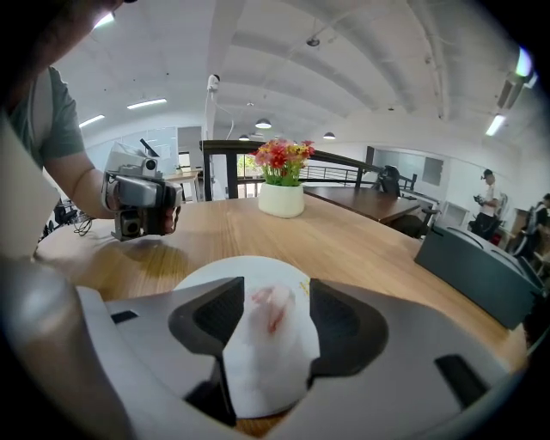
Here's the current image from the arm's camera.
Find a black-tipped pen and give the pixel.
Black-tipped pen not found
Give the pixel coordinates of the white plate.
201,277
